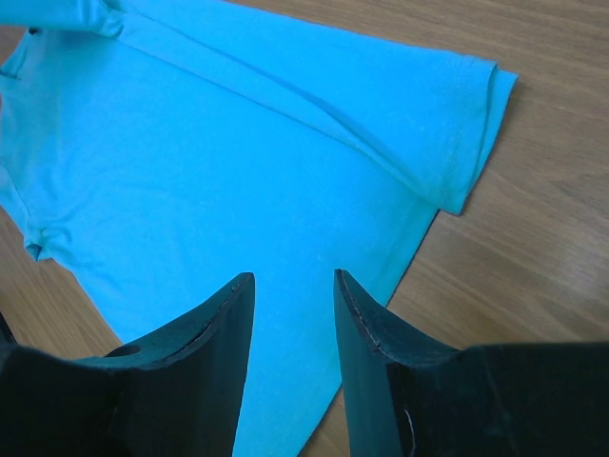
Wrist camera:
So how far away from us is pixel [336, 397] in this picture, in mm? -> The camera is 256 mm from pixel [336, 397].
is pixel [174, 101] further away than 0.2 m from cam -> yes
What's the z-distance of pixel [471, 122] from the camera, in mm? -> 216 mm or so.
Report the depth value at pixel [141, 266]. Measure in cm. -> It's roughly 36.6 cm from the lens.
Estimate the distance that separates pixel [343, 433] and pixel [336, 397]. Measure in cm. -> Roughly 2.3 cm in a straight line.
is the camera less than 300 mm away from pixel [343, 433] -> yes
